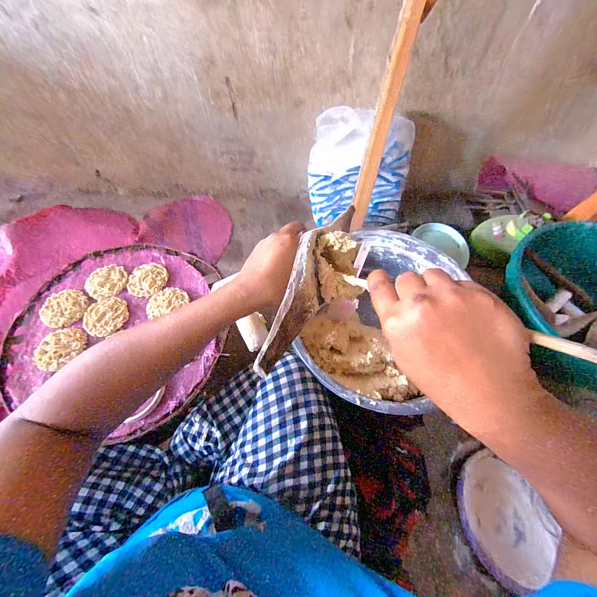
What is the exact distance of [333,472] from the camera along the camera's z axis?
16.35 inches

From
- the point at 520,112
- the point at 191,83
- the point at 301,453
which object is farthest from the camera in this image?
the point at 520,112

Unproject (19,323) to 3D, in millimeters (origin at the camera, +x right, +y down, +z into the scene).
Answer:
(-512, 47, 488)

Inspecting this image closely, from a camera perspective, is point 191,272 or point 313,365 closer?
point 313,365

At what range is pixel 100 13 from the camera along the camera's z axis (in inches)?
22.98

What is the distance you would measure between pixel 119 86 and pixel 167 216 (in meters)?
0.345

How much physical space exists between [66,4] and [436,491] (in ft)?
4.190

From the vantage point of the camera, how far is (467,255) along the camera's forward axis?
2.687 ft

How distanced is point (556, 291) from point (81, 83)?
135.6 cm

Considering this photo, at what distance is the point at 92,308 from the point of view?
1.636 feet

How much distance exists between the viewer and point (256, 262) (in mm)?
272

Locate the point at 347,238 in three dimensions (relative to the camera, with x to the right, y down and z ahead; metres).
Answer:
(0.049, -0.060, 0.266)

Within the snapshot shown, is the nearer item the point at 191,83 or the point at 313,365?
the point at 313,365

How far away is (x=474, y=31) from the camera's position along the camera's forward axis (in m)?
0.586

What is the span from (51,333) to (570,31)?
49.78 inches

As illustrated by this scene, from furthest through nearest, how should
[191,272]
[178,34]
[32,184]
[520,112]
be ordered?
[32,184] > [520,112] > [178,34] > [191,272]

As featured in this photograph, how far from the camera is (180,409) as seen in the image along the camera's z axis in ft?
1.362

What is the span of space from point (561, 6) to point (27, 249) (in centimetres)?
148.2

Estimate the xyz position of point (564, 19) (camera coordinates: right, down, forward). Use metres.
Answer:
(0.597, -0.626, 0.597)

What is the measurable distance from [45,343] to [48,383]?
0.313 metres

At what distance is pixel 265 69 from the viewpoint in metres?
0.657

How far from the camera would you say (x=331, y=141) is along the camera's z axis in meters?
0.722

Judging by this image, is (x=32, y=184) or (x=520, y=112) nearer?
(x=520, y=112)
